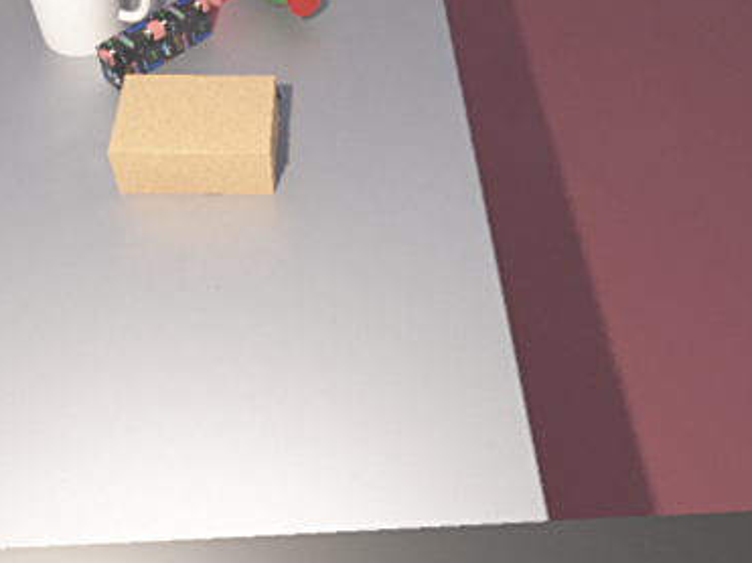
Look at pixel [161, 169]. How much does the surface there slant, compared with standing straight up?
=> 0 deg
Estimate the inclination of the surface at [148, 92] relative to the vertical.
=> 90 deg
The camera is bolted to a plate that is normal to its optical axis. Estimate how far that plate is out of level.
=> 33 deg
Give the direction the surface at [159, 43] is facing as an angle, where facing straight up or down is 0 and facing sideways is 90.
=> 89 deg
